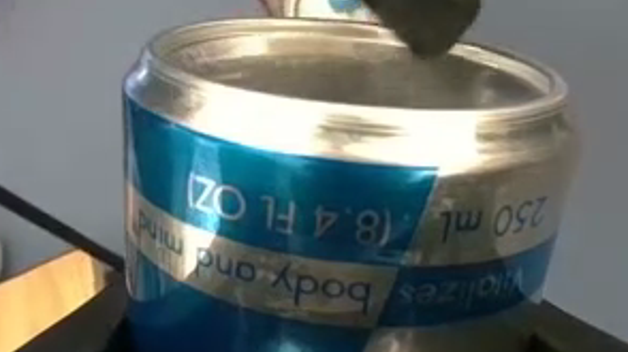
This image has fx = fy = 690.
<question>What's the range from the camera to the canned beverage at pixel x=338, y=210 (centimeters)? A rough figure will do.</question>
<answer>7 cm</answer>
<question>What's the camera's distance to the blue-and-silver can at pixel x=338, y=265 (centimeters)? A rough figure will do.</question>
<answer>7 cm</answer>
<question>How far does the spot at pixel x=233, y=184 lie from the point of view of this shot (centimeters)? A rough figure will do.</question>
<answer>7 cm</answer>
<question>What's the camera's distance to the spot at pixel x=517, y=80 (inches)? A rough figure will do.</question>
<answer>4 in</answer>
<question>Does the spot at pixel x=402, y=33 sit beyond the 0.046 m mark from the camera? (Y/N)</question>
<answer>Y</answer>
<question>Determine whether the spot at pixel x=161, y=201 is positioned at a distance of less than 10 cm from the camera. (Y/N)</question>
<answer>Y</answer>
